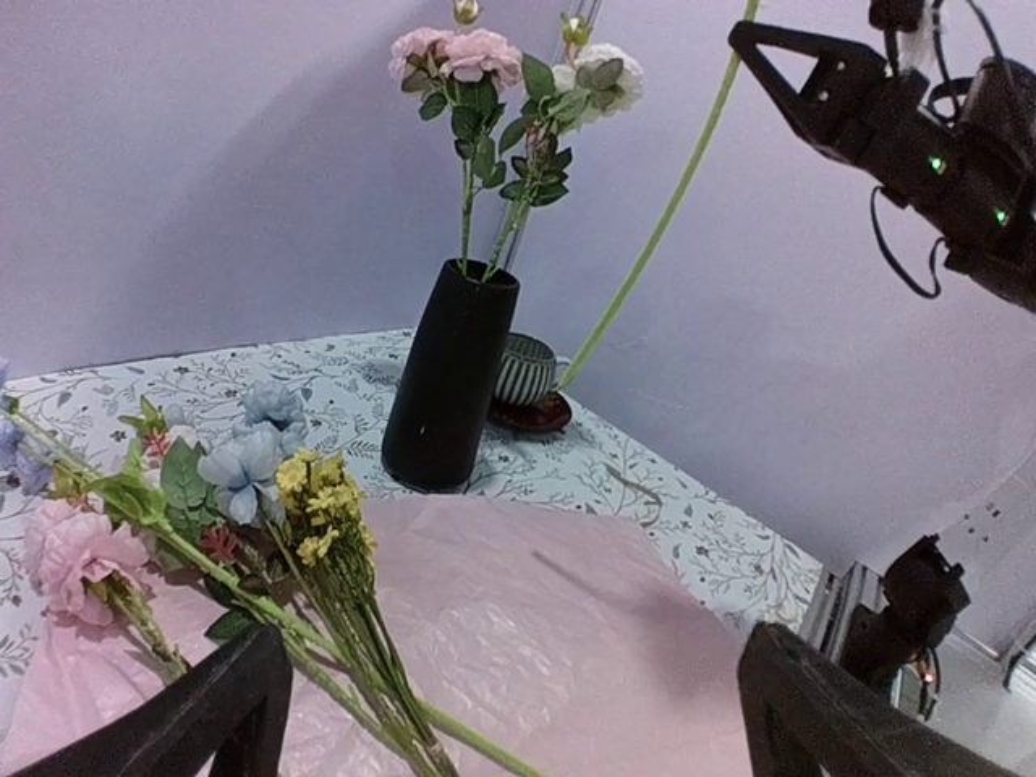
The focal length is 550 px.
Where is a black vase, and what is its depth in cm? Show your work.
Location: (429, 444)
Edges: (416, 490), (484, 263)
Apparent size = √((484 − 416)² + (490 − 263)²) = 237 px
Physical size ≈ 22.5 cm
Distance from the camera = focal length × physical size ÷ apparent size = 550 × 22.5 ÷ 237 = 52.2 cm
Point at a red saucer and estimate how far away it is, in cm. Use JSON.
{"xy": [547, 416], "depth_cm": 71.2}
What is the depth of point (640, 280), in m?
0.80
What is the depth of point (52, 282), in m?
0.42
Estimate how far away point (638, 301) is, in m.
0.81
